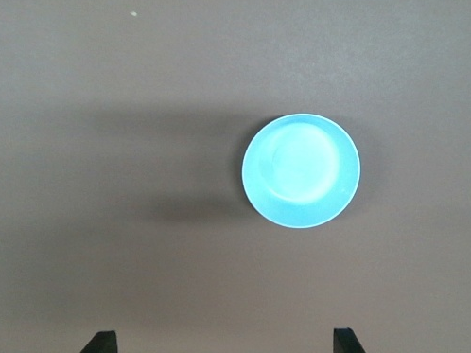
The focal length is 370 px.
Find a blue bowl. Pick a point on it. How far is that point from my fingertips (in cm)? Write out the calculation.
Where the fingertips would meet: pixel (226, 336), depth ≈ 16.4 cm
Blue bowl: pixel (301, 171), depth ≈ 42.0 cm
Ahead = object depth - fingertip depth = 42.0 - 16.4 = 25.6 cm
Right of the fingertips ≈ 6.9 cm
Down from the fingertips ≈ -9.6 cm
Straight-line distance = √(ahead² + right² + down²) = √(25.6² + 6.9² + (-9.6)²) = 28.2 cm
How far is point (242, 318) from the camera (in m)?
0.48
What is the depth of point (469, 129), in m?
0.40
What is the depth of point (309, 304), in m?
0.47
